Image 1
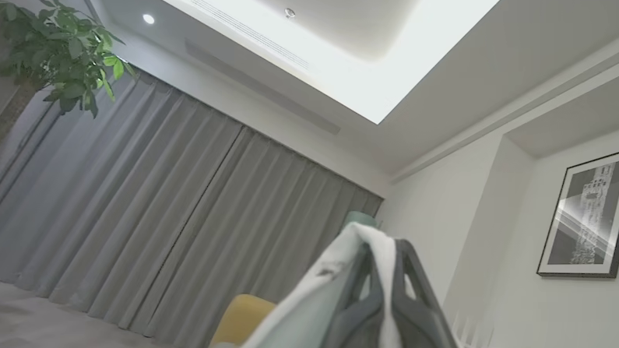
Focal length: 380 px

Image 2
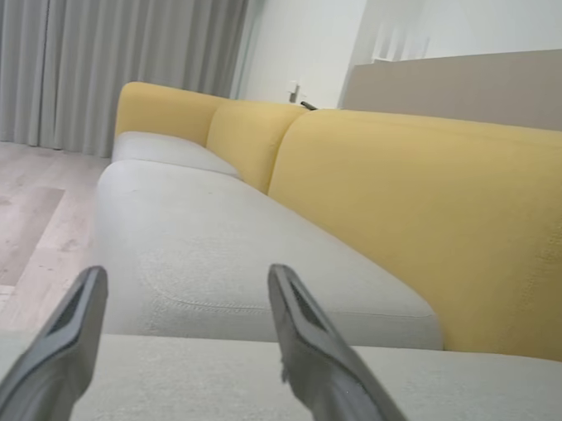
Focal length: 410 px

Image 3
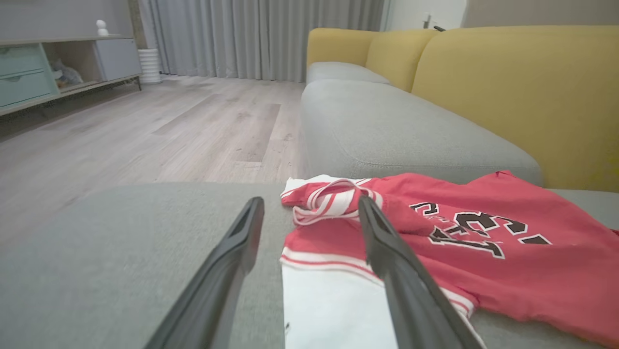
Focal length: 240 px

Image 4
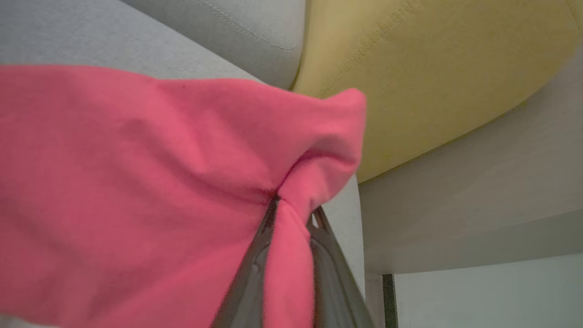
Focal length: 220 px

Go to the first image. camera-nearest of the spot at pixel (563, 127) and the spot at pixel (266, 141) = The spot at pixel (563, 127)
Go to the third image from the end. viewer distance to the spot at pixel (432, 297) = 0.86 meters
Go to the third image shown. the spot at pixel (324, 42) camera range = 2.47 meters
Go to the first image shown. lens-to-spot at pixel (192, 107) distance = 3.88 meters
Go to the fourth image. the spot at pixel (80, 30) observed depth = 0.19 meters
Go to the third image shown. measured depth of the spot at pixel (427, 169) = 0.53 meters
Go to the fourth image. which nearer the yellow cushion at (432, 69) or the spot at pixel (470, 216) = The yellow cushion at (432, 69)
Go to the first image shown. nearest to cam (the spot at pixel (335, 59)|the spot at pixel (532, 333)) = The spot at pixel (532, 333)
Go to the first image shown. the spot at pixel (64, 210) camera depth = 3.44 meters
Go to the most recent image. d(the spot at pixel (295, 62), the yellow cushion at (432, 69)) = 0.26 meters
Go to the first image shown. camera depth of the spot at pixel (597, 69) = 1.63 meters
